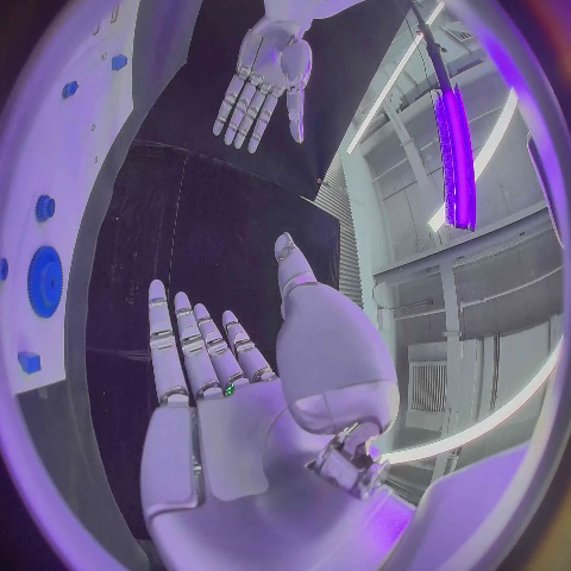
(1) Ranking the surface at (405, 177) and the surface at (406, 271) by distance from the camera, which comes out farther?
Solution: The surface at (405, 177).
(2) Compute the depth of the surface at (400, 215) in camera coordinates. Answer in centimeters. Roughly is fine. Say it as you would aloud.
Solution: Two hundred nine centimetres.
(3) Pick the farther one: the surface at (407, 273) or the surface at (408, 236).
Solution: The surface at (408, 236).
